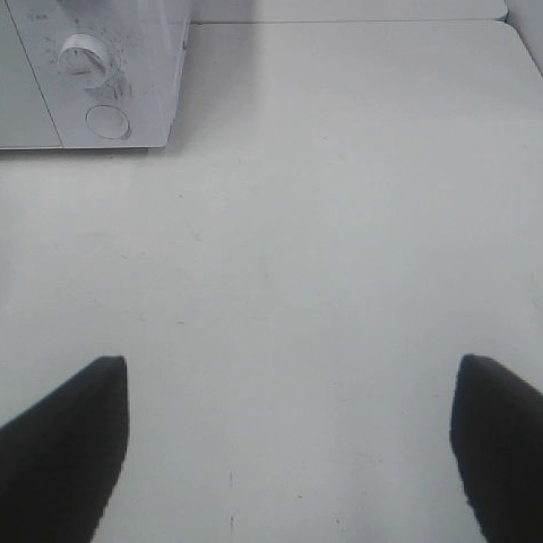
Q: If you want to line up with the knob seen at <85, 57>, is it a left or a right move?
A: Left, I think.
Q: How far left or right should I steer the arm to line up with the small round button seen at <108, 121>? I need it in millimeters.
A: Best guess: 151 mm to the left.
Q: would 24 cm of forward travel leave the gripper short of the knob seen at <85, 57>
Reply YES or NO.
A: YES
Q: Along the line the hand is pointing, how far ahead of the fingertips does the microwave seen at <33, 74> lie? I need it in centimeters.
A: About 37.4 cm.
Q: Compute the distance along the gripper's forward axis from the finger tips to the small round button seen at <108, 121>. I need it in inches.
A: 15.7 in forward.
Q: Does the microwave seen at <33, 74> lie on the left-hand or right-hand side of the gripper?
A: From what I can see, left.
